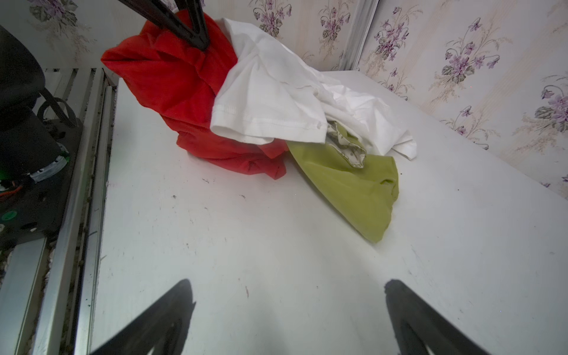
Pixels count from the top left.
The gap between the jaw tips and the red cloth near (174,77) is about 20.2 centimetres.
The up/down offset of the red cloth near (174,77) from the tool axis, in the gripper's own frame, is 8.1 centimetres up.
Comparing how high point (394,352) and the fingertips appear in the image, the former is lower.
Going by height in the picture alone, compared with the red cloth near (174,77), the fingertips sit lower.
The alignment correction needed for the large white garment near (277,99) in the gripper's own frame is 0.8 centimetres left and 6.0 centimetres up.
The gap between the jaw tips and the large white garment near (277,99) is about 17.1 centimetres.
